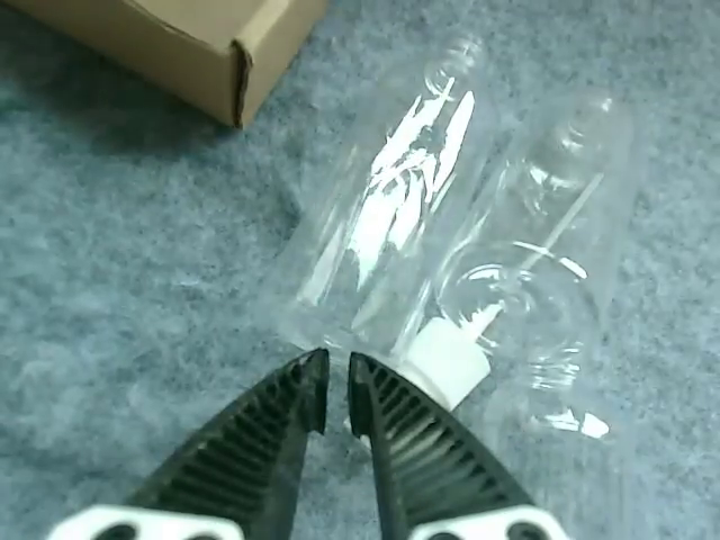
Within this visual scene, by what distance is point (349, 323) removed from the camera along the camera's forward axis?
0.488ft

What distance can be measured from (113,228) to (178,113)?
0.04 meters

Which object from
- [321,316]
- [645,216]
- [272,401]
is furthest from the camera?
[645,216]

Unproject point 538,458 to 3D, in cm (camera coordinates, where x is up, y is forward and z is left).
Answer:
(-5.6, 15.3, -5.0)

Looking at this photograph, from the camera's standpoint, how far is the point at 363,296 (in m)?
0.15

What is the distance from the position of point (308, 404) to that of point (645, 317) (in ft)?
0.43

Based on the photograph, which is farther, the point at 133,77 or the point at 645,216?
the point at 645,216

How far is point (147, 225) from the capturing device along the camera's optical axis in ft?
0.46

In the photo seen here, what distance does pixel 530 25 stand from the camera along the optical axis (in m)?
0.20

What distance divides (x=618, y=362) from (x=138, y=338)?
0.484ft

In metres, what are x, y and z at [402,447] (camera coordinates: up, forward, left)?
(-0.031, 0.090, -0.005)

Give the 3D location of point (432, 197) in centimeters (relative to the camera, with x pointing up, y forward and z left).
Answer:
(2.4, 16.4, -1.9)

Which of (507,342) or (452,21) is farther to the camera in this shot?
(452,21)

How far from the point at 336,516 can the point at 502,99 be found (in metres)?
0.15

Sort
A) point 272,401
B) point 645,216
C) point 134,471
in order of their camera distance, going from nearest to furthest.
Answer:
point 272,401 → point 134,471 → point 645,216

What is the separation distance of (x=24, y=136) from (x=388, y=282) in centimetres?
10.9

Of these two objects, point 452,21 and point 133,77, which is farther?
point 452,21

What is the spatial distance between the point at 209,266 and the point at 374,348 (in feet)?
0.17

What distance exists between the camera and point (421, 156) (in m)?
0.17

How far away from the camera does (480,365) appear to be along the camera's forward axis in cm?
13.9

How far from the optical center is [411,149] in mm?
170

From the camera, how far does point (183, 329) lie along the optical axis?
0.448ft

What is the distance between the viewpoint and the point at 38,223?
5.26 inches
